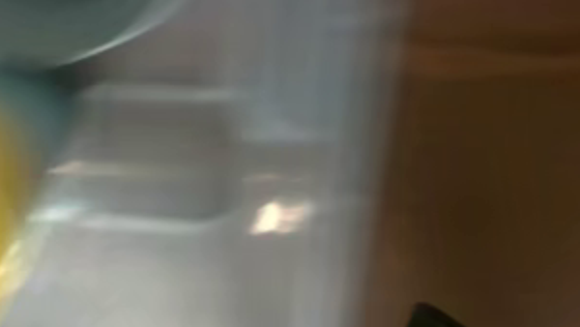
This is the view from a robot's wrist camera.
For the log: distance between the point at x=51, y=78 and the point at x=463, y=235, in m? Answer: Just about 0.218 metres.
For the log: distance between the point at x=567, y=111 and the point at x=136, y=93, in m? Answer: Just about 0.205 metres.
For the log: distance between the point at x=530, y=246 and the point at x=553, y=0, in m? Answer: Just about 0.123 metres.
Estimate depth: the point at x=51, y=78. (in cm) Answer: Roughly 27.8 centimetres from the viewpoint.
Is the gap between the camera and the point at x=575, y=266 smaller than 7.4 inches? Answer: nope
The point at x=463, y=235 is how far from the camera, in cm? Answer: About 33.9 centimetres.
